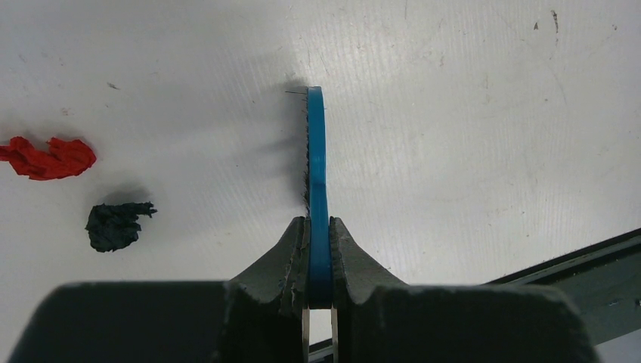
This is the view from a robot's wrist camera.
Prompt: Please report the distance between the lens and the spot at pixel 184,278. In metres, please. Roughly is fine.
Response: The depth is 0.26 m.

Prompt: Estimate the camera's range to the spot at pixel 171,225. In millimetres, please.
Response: 246 mm from the camera.

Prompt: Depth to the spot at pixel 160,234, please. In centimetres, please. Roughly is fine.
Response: Estimated at 25 cm.

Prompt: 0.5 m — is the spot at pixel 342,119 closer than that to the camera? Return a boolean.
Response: True

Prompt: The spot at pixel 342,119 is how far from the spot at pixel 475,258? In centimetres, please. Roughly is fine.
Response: My estimate is 20 cm.

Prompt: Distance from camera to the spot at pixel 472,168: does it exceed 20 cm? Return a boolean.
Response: True

